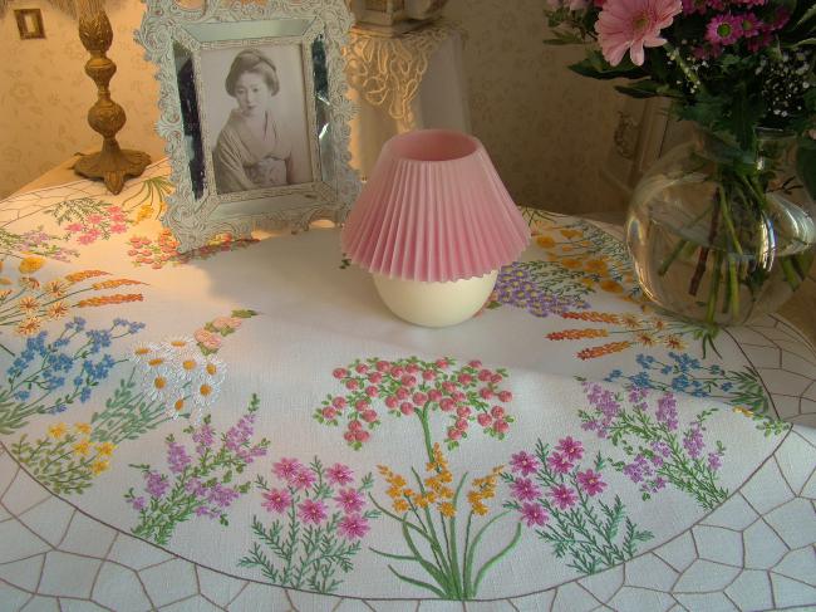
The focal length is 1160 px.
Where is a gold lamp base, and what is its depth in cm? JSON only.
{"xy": [106, 111], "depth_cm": 151.9}
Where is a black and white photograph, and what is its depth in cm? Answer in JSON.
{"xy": [256, 117], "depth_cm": 129.6}
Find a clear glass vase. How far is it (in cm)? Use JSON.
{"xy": [722, 229], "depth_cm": 120.0}
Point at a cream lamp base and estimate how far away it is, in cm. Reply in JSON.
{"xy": [436, 298], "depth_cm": 121.6}
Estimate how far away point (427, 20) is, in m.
1.567
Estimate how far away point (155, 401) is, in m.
1.119
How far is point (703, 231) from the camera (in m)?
1.211
